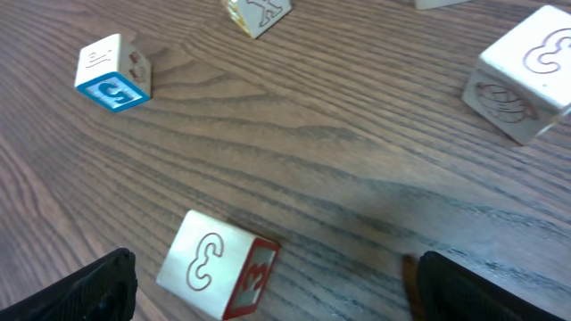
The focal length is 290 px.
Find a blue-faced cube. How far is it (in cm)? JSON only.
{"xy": [111, 73], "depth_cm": 16.1}
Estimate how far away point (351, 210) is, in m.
0.123
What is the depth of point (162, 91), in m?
0.185
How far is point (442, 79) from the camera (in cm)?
13.2
